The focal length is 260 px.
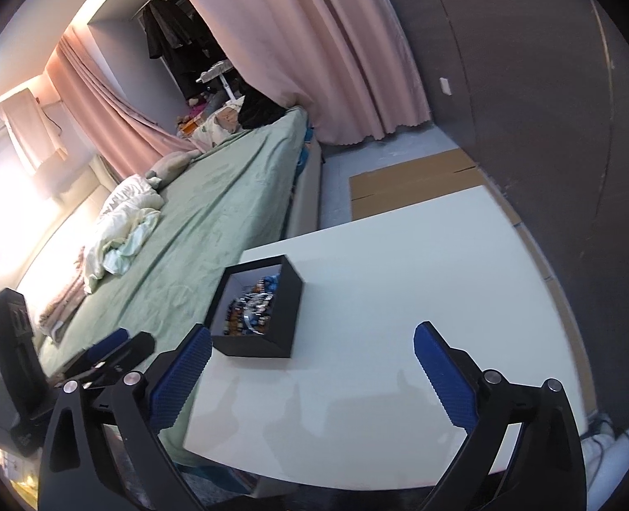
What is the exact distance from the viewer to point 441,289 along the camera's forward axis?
259mm

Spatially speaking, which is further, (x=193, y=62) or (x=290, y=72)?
(x=193, y=62)

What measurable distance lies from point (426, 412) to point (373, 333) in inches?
4.18

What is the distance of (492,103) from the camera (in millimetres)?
623

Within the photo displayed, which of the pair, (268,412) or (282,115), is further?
(282,115)

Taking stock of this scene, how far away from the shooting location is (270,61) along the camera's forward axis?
1.202 meters

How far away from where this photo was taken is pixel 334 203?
130.6 centimetres

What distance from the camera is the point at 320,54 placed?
115.6cm

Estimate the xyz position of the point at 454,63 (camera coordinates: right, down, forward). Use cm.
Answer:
(61.1, -83.1, 73.7)

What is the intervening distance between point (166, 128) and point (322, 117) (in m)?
1.419

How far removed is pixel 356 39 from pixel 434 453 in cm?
169.1

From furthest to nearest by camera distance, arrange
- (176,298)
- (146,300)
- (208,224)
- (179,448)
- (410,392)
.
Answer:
(208,224)
(146,300)
(176,298)
(179,448)
(410,392)

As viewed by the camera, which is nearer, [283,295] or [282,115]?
[283,295]

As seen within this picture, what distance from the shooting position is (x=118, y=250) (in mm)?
859

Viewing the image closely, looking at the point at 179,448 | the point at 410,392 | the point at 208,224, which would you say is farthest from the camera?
the point at 208,224

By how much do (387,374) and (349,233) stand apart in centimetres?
22.5

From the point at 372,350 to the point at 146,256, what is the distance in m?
0.860

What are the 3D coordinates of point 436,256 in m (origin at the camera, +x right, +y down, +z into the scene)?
(0.151, 0.001, 0.292)

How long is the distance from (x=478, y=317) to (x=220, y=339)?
0.289m

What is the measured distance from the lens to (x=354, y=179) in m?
1.387

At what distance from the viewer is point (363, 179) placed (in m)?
1.350

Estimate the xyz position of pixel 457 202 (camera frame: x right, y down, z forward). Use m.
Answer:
(0.213, -0.078, 0.330)

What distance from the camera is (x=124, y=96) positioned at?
1.347 metres
